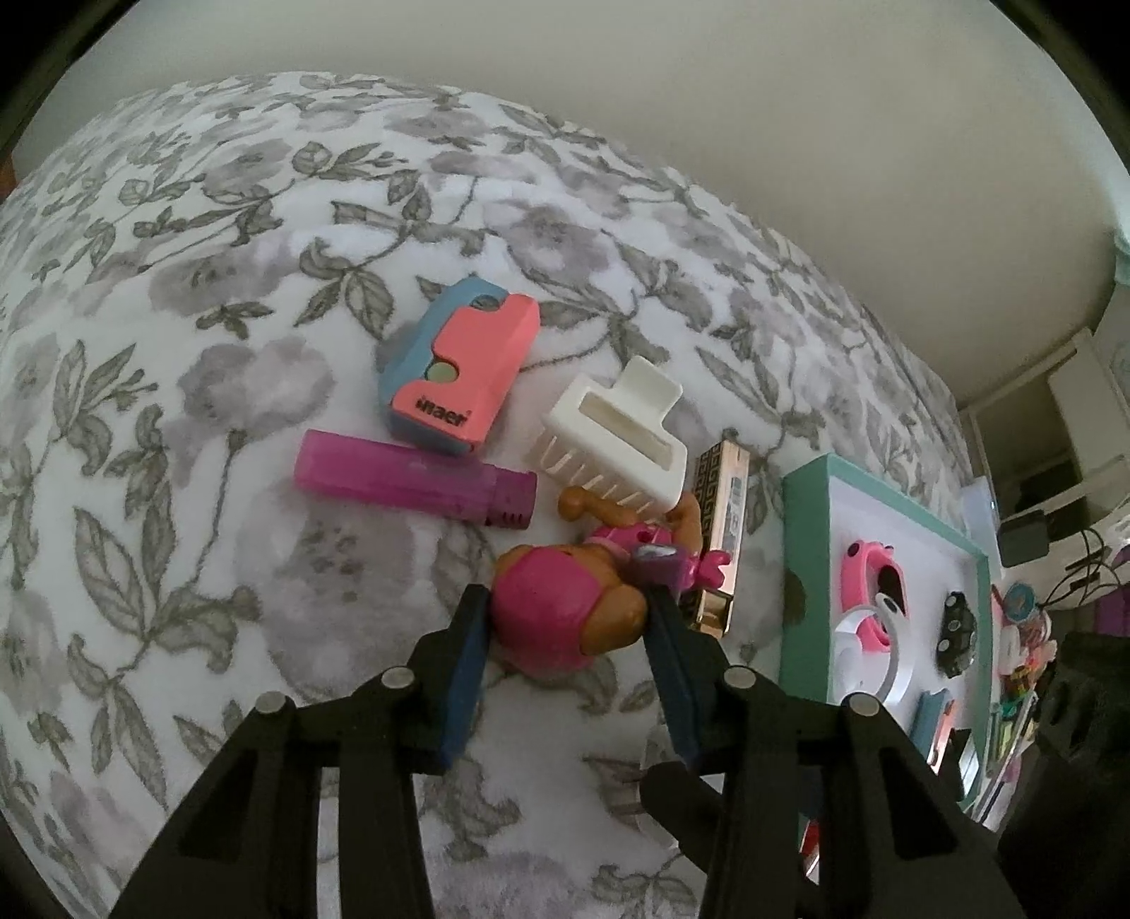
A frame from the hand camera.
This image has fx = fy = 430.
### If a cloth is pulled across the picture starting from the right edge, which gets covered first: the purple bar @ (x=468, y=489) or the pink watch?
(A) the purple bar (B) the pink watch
B

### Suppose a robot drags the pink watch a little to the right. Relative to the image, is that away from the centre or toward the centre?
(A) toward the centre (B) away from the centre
B

